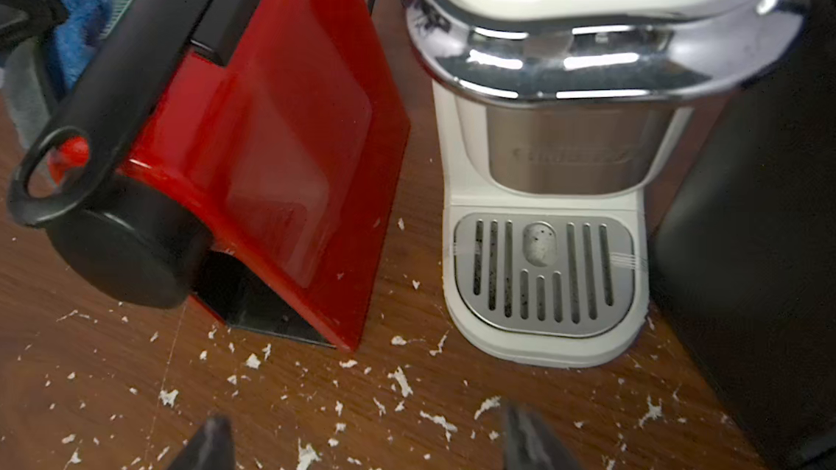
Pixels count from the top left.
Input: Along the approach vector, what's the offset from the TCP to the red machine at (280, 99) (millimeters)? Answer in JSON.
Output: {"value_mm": 164}
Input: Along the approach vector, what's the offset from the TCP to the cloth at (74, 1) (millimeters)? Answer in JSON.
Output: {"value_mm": 245}
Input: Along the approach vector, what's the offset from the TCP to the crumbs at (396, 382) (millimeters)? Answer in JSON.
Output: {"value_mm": 154}
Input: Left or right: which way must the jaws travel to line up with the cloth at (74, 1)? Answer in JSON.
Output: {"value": "left"}
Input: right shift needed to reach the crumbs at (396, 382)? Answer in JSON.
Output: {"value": true}
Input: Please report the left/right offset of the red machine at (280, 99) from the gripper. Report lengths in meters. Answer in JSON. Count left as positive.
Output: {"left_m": 0.035}
